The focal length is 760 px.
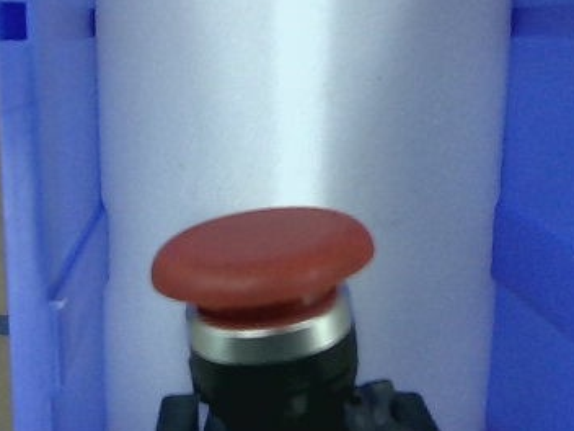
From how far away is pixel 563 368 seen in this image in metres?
0.30

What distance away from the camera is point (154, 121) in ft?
1.03

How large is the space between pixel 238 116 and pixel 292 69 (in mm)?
30

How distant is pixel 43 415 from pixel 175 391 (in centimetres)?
11.1

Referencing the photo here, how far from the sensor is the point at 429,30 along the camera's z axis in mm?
322

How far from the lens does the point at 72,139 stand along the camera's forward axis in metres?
0.26

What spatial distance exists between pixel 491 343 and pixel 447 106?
0.11 meters

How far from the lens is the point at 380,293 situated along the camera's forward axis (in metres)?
0.35

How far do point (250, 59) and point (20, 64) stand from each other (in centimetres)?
12.7

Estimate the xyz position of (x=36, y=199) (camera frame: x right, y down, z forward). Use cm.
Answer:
(-7.3, -0.4, 21.7)

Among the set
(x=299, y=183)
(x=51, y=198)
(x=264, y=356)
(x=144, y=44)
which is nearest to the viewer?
(x=264, y=356)

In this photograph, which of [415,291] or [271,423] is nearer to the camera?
[271,423]

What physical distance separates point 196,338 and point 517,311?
216 mm

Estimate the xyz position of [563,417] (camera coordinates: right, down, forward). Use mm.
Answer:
(104, 76, 300)

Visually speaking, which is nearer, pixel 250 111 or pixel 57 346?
pixel 57 346

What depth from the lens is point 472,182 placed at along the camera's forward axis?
1.112 feet

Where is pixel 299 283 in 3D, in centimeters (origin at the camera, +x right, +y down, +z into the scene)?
(0.2, 1.3, 14.4)

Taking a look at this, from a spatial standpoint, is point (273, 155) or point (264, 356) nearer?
point (264, 356)

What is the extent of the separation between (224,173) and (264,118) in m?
0.03

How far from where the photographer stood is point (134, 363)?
33.6 centimetres

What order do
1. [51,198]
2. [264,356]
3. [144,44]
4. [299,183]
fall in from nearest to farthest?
[264,356]
[51,198]
[144,44]
[299,183]

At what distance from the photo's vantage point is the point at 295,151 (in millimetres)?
326

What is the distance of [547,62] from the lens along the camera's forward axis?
0.981 ft
